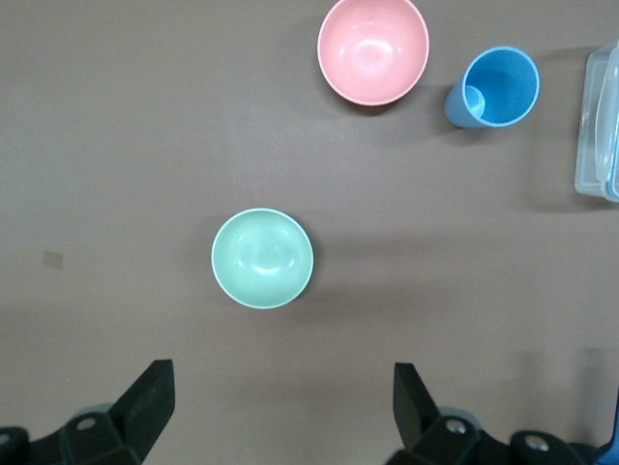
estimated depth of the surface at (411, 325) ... 55.6 cm
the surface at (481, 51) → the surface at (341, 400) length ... 53.9 cm
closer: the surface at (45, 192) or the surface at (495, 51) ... the surface at (495, 51)
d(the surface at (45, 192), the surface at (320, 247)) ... 41.2 cm
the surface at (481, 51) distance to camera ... 49.9 cm
